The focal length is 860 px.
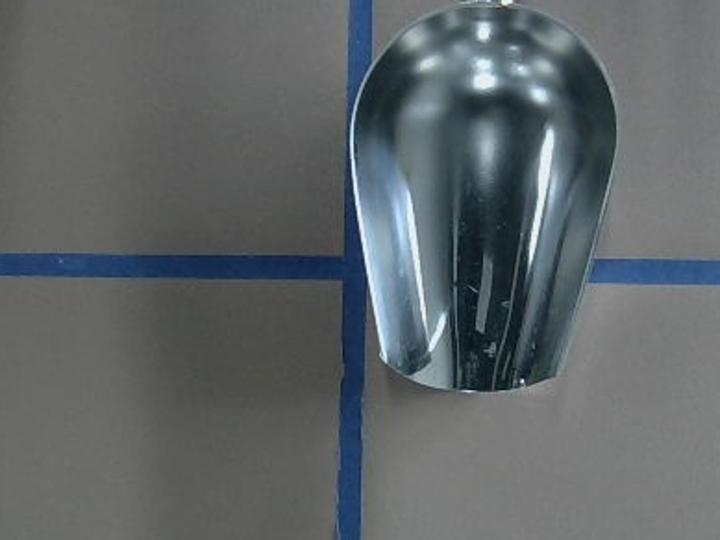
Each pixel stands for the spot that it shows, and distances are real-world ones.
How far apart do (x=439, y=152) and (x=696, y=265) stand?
114 mm

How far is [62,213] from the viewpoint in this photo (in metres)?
0.374

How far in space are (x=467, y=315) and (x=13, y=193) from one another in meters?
0.204

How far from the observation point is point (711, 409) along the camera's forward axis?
0.336 m

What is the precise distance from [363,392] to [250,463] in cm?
5.6

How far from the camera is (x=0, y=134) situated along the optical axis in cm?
37.9

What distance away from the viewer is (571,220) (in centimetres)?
31.6

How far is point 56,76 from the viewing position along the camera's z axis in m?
0.377

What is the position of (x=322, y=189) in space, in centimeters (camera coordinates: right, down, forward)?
(-1.5, -3.4, 36.0)

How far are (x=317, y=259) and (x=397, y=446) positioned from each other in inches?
3.32

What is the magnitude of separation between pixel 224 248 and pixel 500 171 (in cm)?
12.2

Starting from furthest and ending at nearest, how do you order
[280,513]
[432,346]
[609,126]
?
[280,513] > [432,346] > [609,126]

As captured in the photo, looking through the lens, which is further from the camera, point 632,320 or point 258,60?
point 258,60

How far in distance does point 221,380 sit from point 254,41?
0.144 metres

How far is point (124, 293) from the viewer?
1.212 feet

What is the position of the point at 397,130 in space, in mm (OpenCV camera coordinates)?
(14, -53, 325)

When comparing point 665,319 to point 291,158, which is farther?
point 291,158

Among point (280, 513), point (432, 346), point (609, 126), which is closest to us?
point (609, 126)

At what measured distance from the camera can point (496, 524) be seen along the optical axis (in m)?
0.346

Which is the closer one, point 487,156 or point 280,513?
point 487,156

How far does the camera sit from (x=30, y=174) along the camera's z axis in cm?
37.7

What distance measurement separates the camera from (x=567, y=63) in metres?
0.305

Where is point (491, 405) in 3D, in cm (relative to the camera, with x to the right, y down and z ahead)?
(5.4, 5.6, 34.7)
